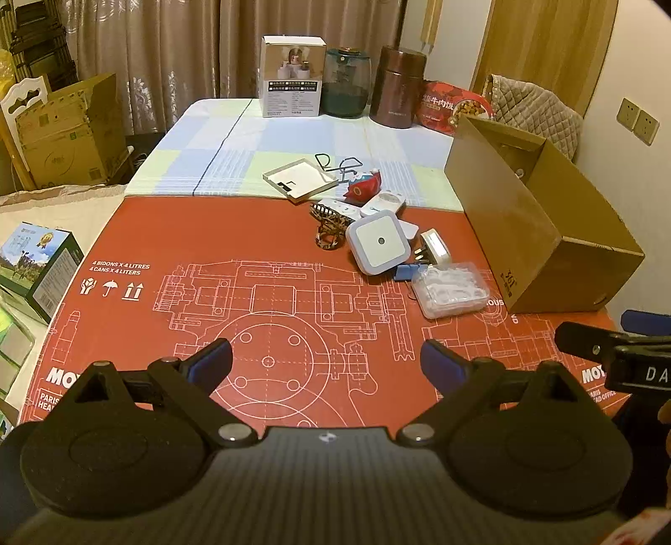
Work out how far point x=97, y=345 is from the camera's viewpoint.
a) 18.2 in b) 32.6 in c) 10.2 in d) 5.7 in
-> c
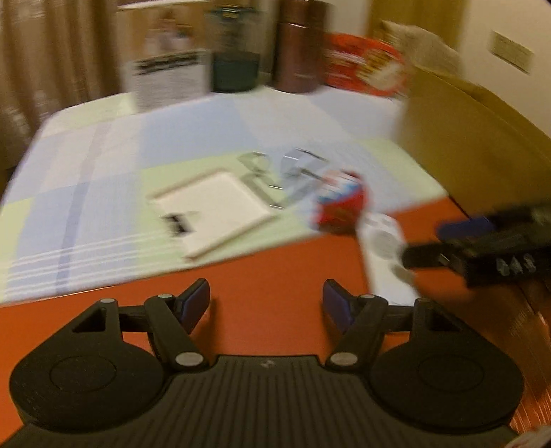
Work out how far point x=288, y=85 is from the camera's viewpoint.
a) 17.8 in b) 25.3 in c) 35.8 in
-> a
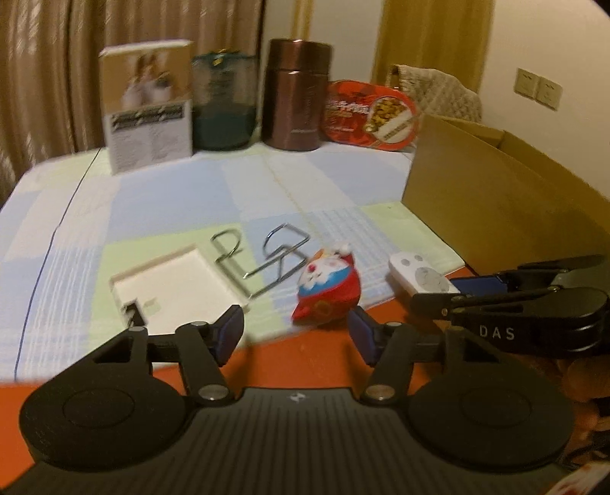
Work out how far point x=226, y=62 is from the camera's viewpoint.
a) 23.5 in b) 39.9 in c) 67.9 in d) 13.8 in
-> d
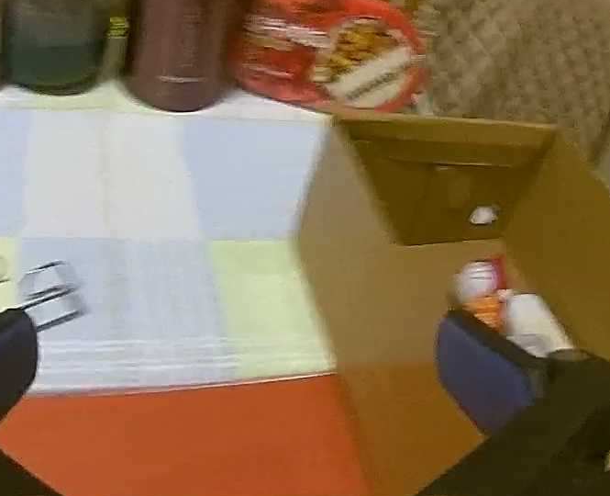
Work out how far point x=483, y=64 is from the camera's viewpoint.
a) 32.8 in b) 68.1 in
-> a
